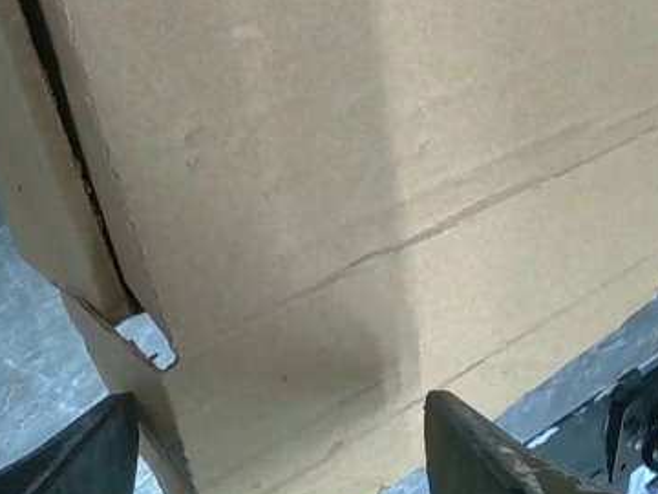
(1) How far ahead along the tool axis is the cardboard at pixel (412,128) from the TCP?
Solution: 2.3 centimeters
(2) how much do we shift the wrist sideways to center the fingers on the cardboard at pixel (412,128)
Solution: 2.5 centimeters right
